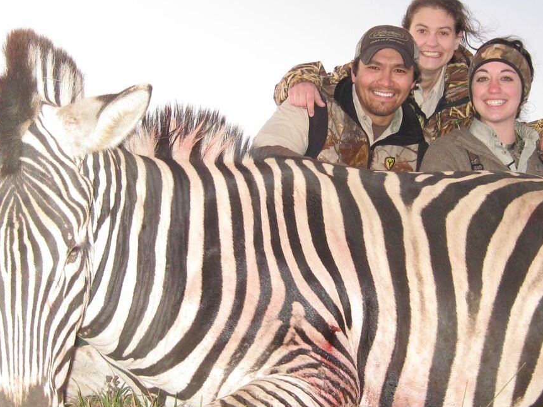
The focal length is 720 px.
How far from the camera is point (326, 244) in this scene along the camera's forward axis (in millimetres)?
3106

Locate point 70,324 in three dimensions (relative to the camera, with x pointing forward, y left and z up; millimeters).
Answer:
(2366, 654, -395)

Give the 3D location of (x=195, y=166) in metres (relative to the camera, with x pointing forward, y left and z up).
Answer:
(3.17, 0.33, 0.16)

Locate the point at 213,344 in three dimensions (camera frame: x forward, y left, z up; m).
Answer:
(2.84, 0.23, -0.56)

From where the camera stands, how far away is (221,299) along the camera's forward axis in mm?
2865

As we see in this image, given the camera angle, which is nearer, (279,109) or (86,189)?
(86,189)

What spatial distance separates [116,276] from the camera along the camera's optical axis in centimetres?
275

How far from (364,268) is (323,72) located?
10.5 feet

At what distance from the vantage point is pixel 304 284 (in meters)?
2.97

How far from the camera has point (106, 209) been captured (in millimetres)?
2659

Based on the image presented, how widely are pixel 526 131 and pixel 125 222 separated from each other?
4015 mm

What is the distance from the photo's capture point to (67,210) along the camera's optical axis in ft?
7.63

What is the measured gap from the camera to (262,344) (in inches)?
112

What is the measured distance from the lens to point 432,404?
310 centimetres

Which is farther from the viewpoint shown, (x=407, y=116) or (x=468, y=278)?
(x=407, y=116)

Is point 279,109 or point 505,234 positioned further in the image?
point 279,109

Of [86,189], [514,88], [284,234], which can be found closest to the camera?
[86,189]

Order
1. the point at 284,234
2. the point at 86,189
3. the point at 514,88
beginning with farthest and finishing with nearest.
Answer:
the point at 514,88, the point at 284,234, the point at 86,189

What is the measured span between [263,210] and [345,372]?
0.76m

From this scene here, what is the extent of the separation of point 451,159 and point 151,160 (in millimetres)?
2947

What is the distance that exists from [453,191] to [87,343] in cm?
184

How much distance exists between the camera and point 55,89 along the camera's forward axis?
2.83 meters

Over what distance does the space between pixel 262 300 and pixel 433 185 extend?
115 cm
